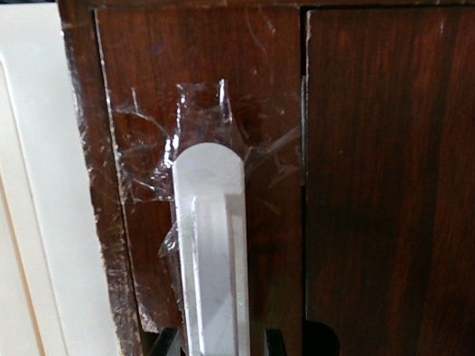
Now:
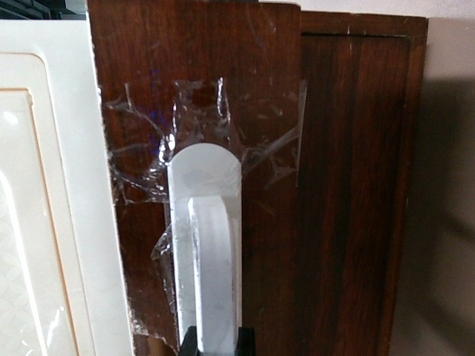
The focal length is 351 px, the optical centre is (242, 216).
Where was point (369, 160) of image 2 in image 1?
[463, 188]
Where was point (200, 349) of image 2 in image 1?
moved
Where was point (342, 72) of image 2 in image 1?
[428, 62]
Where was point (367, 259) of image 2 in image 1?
[453, 324]
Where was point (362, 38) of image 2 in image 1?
[460, 9]
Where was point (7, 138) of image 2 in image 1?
out of view
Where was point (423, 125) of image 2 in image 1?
out of view
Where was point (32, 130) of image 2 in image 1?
out of view
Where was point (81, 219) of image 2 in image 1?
[61, 272]
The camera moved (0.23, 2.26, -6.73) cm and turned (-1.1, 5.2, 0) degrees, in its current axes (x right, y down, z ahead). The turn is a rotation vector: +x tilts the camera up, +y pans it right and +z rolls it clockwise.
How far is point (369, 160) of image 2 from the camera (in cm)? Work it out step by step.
In image 1: (463, 188)
Lens distortion: small
With the camera's turn undone = (463, 188) rotated by (1.1, -5.2, 0) degrees = (421, 183)
Parallax in x = 421 - 369 = 52 px
Pixels from centre = 421 - 242 = 179 px
Depth = (focal length × move right - pixels from centre × move ahead) / parallax = (351 × 0.23 - 179 × (-6.73)) / 52 = (80.73 - (-1204.67)) / 52 = 1285.4 / 52 = 24.7 cm
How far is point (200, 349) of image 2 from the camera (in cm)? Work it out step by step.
In image 1: it moved, so can't triangulate
Depth ≈ 13.2 cm
